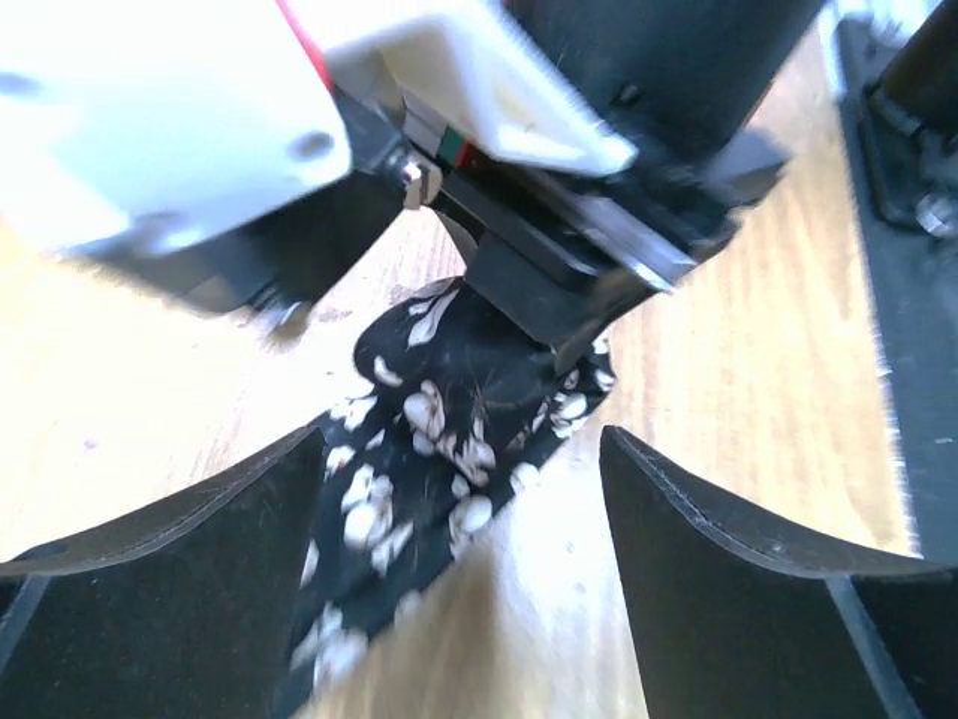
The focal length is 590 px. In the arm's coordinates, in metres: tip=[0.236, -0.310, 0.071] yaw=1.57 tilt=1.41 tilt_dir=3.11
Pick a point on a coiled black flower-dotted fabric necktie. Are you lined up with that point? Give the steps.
Coiled black flower-dotted fabric necktie: at (467, 411)
Spot straight below the gripper: (457, 440)
Gap right in the picture ≈ 0.003 m
Gap up in the picture ≈ 0.011 m
Picture right, in the arm's axes = (cos(yaw), sin(yaw)) = (cos(1.57), sin(1.57)) = (0.001, 1.000)
Picture up, in the arm's axes = (-sin(yaw), cos(yaw)) = (-1.000, 0.001)
Move = gap right · picture right + gap up · picture up = 0.003 · (0.001, 1.000) + 0.011 · (-1.000, 0.001) = (-0.011, 0.003) m
New position = tip + move = (0.236, -0.310) + (-0.011, 0.003) = (0.225, -0.307) m
Length of the move = √((-0.011)² + 0.003²) = 0.011 m
Lined up (within 0.02 m)? 0.011 < 0.02, so yes
